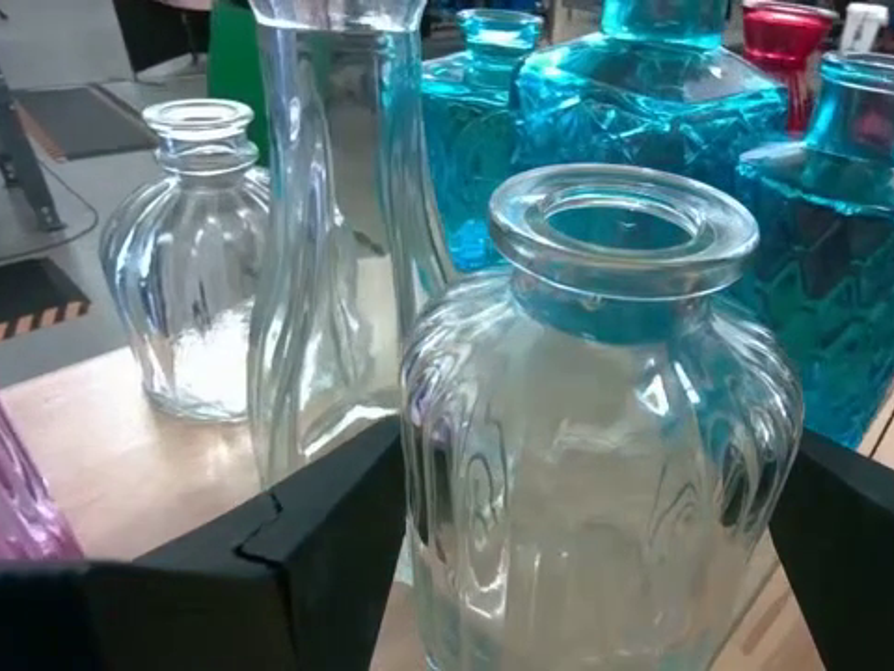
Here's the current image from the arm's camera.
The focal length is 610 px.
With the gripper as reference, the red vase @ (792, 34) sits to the right.
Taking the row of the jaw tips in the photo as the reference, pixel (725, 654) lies below it.
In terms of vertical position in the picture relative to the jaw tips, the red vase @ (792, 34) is further up.
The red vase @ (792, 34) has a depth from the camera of 23.1 cm.
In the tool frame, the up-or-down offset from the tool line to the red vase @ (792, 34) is 8.8 cm up.
